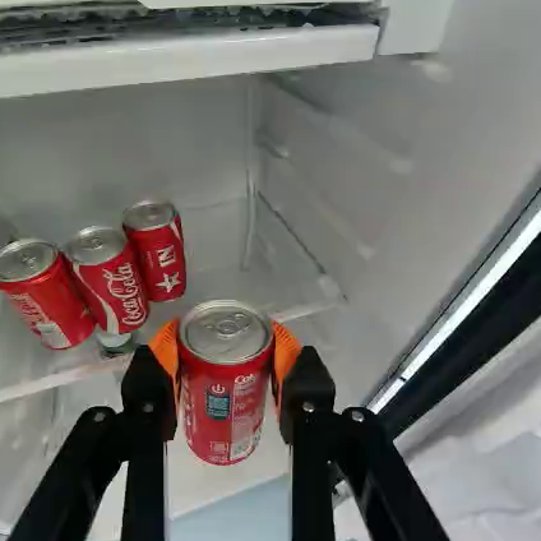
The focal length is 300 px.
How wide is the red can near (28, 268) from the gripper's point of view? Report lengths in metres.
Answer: 0.052 metres
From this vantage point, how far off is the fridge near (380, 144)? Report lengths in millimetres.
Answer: 246 millimetres
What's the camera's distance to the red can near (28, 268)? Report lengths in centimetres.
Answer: 24.6 centimetres
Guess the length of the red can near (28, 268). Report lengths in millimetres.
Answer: 108 millimetres
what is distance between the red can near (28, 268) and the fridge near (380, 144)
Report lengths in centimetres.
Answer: 30.5 centimetres
